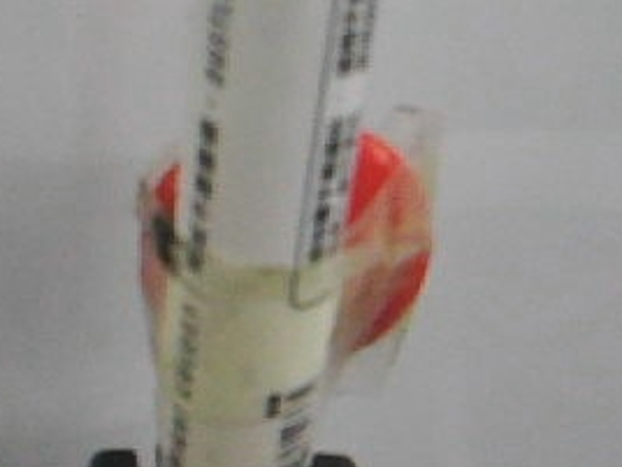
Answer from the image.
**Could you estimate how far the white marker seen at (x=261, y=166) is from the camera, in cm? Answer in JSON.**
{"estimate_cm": 8.8}

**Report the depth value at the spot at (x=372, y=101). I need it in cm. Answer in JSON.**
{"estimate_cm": 14.9}

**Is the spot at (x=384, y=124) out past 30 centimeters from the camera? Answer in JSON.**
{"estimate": false}

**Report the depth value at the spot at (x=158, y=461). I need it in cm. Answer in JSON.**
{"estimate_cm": 10.5}

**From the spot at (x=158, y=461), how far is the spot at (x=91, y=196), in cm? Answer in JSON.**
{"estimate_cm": 4.9}

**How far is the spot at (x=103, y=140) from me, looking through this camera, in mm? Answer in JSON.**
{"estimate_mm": 141}

